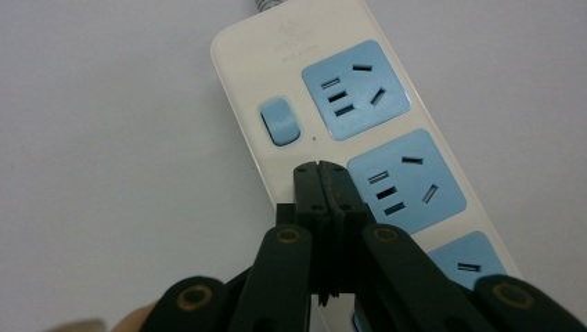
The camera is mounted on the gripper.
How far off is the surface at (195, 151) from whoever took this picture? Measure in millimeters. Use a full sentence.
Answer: The surface at (195, 151) has a depth from the camera of 152 millimeters.
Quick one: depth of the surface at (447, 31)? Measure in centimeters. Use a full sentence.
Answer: The z-distance from the camera to the surface at (447, 31) is 15.6 centimeters.
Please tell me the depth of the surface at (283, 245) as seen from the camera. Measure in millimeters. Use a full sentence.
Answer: Relative to the camera, the surface at (283, 245) sits at a depth of 67 millimeters.
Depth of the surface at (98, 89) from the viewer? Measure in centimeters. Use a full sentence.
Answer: From the viewpoint of this photo, the surface at (98, 89) is 16.2 centimeters away.
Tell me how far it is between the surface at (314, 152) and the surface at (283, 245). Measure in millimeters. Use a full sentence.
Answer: The vector from the surface at (314, 152) to the surface at (283, 245) has a length of 55 millimeters.
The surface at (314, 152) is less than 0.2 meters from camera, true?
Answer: yep
